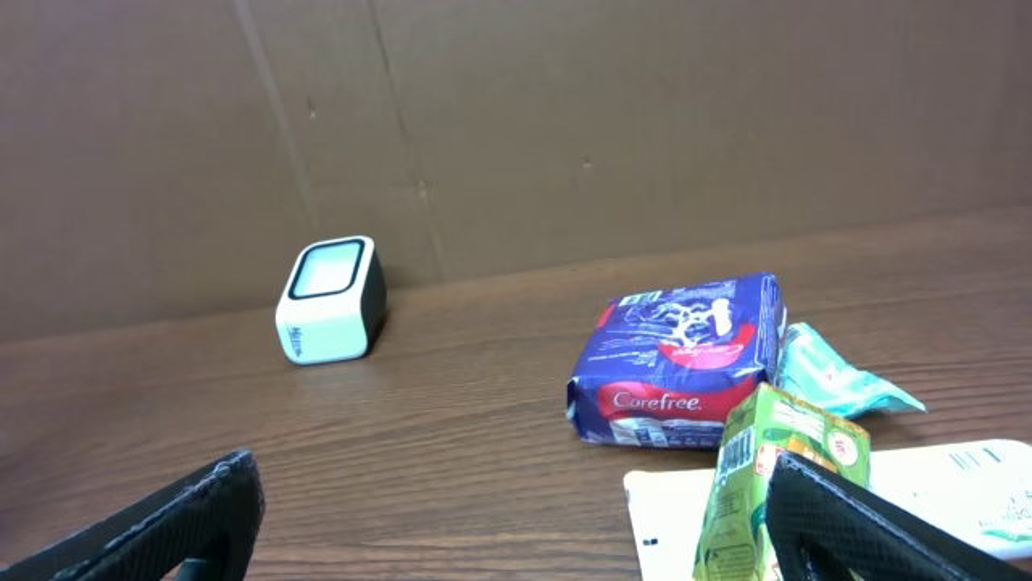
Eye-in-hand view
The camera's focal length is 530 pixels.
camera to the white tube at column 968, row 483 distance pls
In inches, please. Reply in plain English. Estimated at 9.2 inches.
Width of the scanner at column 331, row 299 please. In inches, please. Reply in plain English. My estimate is 4.2 inches.
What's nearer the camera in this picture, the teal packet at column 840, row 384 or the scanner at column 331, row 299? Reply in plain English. The teal packet, it seems.
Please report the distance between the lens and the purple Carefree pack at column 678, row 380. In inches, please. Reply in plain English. 11.9 inches, roughly.
